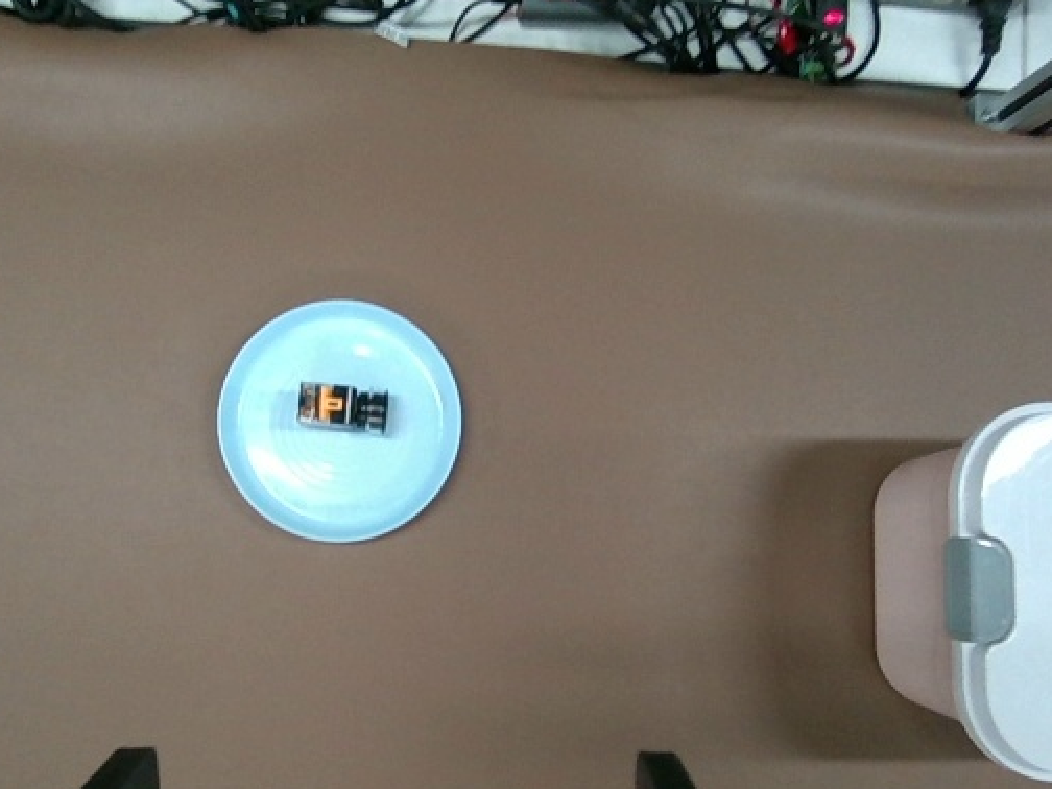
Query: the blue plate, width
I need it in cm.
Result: 18.5
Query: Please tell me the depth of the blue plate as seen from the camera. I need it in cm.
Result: 63.1
